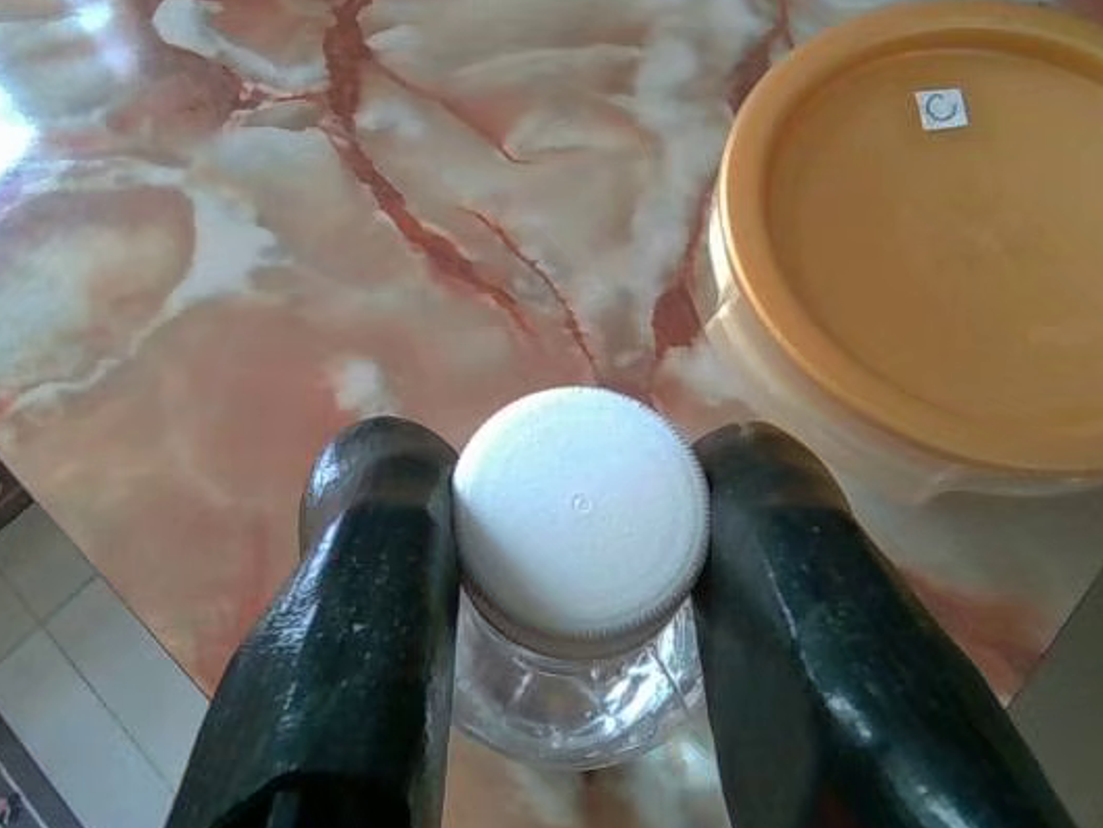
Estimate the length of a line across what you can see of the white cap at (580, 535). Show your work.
Real span ~ 2.9 cm
Edges: (580, 387), (580, 656)
Span in the image = 656 - 387 = 269 px
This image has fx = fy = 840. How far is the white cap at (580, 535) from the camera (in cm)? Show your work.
Distance = focal length * real span / span in the image = 840 * 2.9 / 269 = 9.1 cm
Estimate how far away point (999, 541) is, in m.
0.212
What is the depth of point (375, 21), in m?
0.294
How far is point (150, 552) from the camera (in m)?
0.222
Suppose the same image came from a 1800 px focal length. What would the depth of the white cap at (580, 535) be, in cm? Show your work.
Distance = focal length * real span / span in the image = 1800 * 2.9 / 269 = 19.4 cm
